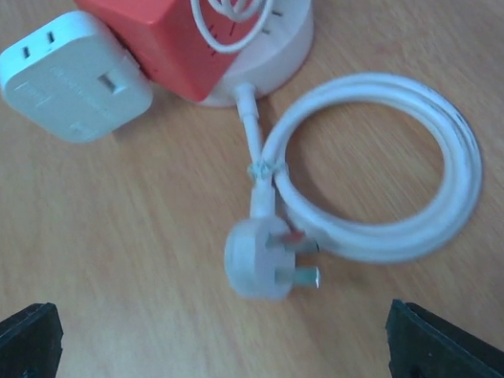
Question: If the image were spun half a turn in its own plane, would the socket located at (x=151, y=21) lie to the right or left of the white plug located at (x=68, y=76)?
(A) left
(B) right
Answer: A

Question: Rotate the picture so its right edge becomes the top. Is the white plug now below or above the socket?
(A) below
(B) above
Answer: A

